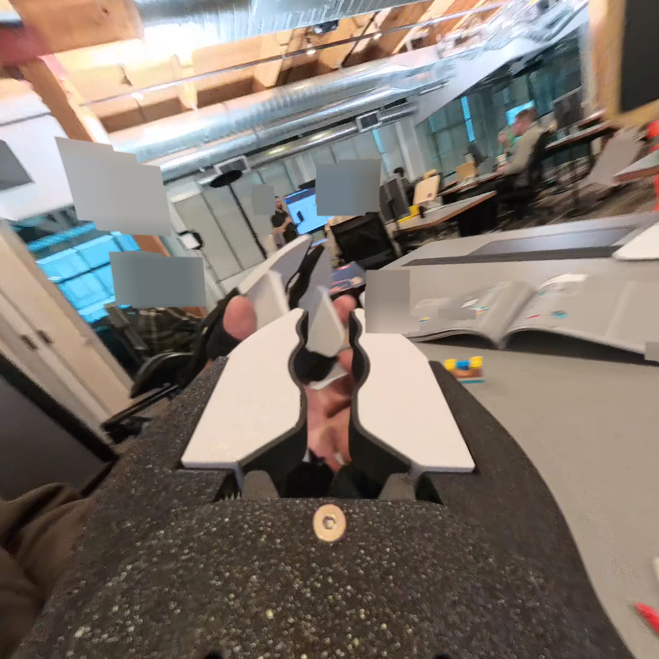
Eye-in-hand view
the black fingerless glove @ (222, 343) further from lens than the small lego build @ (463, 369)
no

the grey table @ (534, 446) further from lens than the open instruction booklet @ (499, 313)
no

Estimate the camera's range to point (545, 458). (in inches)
I'd say 7.3 inches.

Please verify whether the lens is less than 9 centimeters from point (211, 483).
yes

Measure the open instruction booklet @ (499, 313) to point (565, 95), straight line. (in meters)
Around 4.035 meters.

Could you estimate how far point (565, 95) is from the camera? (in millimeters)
About 2789 millimeters from the camera.

